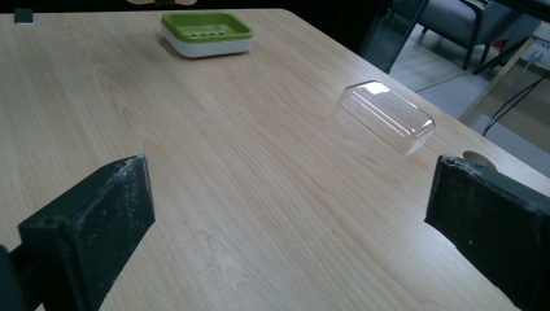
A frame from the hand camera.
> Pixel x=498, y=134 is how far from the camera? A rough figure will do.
Around 159 centimetres
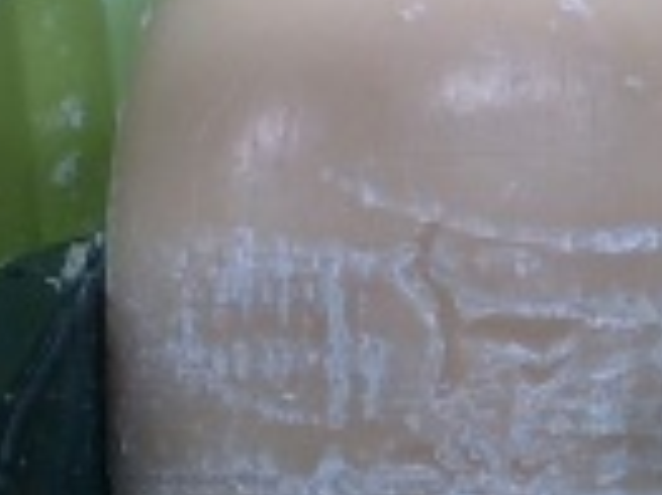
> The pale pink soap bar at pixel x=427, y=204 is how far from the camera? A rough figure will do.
Around 7 centimetres
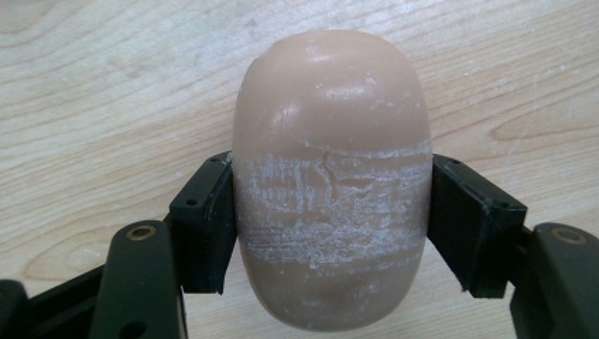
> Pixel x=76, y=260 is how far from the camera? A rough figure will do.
Around 14 centimetres
